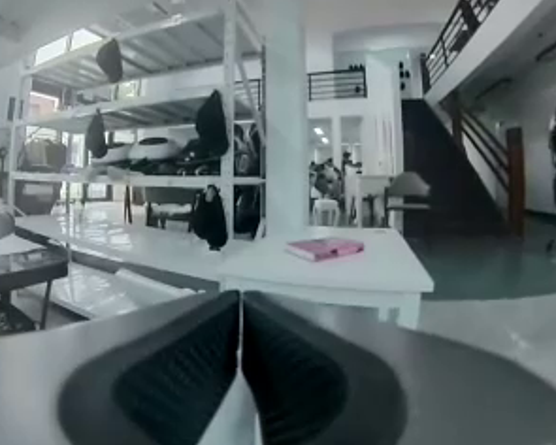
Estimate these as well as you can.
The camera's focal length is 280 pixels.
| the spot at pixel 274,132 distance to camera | 1.58 metres. |
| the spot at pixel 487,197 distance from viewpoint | 3.60 metres. |
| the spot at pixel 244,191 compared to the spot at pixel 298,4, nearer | The spot at pixel 298,4. |
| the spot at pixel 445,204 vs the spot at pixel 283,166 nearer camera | The spot at pixel 283,166. |
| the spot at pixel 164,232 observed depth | 2.00 metres. |
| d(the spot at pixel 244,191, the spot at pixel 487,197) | 3.53 metres. |
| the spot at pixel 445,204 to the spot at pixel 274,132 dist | 3.37 metres. |
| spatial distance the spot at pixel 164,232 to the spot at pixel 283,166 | 1.03 metres. |
